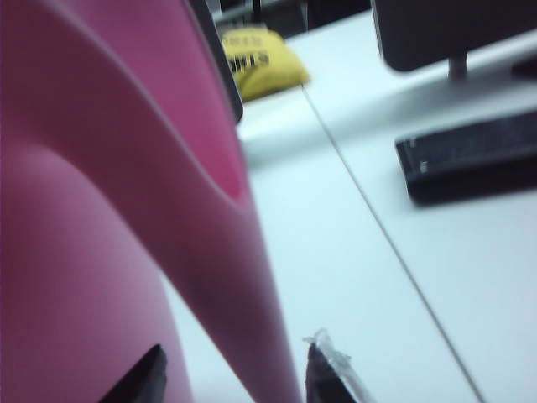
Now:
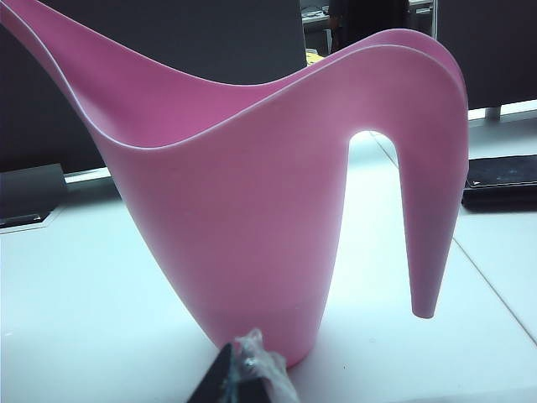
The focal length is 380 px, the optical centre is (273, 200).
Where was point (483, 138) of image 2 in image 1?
[444, 101]
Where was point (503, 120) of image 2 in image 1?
[469, 72]
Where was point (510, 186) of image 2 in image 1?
[467, 166]
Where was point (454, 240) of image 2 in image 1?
[393, 252]
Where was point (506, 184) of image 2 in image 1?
[462, 162]
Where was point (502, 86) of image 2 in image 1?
[461, 33]
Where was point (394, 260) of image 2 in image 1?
[313, 293]
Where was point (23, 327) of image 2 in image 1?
out of view
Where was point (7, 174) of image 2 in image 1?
out of view
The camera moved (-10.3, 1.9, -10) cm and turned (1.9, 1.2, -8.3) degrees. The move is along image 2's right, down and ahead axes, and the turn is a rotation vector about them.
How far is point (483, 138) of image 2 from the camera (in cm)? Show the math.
In image 1: (444, 101)
Lens distortion: small
Without the rotation = (444, 101) rotated by (-1.9, -1.2, 8.3) degrees = (445, 140)
Disparity in x = 445 - 483 = -38 px
Pixels from centre = 445 - 273 = 172 px
Depth = (focal length * move right - pixels from centre * move ahead) / disparity = (380 * (-10.3) - 172 * (-10)) / (-38) = (-3914 - (-1720)) / (-38) = -2194 / (-38) = 57.7 cm
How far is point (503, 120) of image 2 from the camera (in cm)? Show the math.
In image 1: (469, 72)
Lens distortion: small
Without the rotation = (469, 72) rotated by (-1.9, -1.2, 8.3) degrees = (472, 115)
Disparity in x = 472 - 503 = -31 px
Pixels from centre = 472 - 273 = 199 px
Depth = (focal length * move right - pixels from centre * move ahead) / disparity = (380 * (-10.3) - 199 * (-10)) / (-31) = (-3914 - (-1990)) / (-31) = -1924 / (-31) = 62.1 cm
